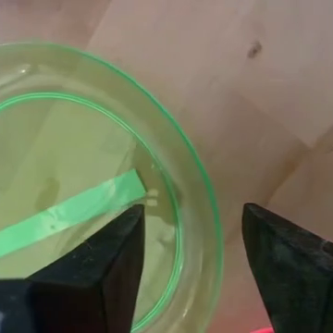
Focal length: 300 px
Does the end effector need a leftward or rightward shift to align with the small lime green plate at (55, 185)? Left.
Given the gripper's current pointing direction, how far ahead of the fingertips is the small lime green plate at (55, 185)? ~0.024 meters.
